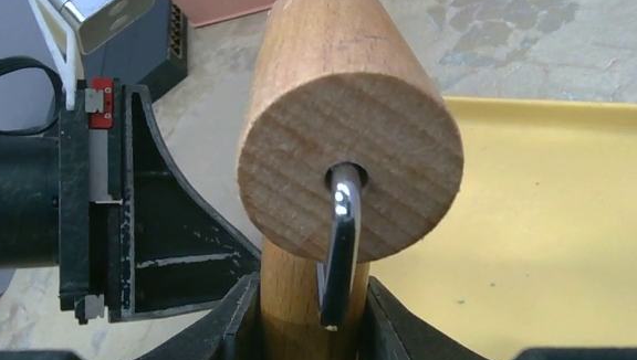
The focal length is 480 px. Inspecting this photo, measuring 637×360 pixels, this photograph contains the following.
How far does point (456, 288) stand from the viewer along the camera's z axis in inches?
7.82

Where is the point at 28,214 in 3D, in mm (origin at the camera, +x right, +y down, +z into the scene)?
(-111, 13, 182)

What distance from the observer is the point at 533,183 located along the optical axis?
0.661 ft

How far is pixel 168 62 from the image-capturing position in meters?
0.430

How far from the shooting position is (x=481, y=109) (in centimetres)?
22.7

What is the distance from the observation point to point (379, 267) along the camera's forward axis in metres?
0.225

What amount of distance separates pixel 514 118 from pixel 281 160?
17.8 cm

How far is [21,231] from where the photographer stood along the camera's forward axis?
183 millimetres

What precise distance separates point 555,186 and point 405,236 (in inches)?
5.70

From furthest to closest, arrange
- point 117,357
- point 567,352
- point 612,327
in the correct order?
point 117,357 → point 612,327 → point 567,352

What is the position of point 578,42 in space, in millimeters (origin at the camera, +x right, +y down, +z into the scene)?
(121, -64, 224)

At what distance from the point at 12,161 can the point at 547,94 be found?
0.229 meters

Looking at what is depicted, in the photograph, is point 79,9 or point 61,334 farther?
point 61,334

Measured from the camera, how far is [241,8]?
0.426 metres

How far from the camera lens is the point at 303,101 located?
2.59 inches

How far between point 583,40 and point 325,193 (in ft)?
0.675

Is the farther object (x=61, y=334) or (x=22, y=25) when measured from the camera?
(x=22, y=25)

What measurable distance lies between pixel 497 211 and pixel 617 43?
3.66 inches

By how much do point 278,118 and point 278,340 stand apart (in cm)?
5.8

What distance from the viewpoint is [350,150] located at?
6.9 centimetres

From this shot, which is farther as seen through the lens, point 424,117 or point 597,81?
point 597,81

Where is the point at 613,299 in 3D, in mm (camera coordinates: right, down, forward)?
(103, 42, 165)

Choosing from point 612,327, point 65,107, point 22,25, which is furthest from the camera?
point 22,25
